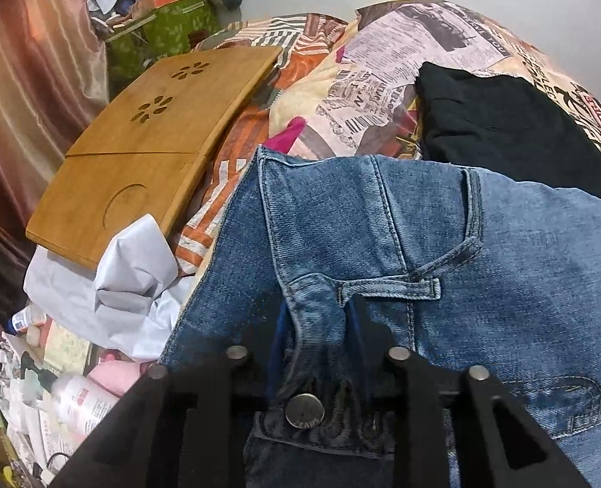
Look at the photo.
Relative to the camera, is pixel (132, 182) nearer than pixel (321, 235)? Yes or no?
No
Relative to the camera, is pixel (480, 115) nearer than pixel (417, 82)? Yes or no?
Yes
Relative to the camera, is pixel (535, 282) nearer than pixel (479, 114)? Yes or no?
Yes
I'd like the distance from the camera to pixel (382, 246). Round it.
About 12 cm
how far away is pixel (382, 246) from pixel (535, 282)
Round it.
About 9 cm
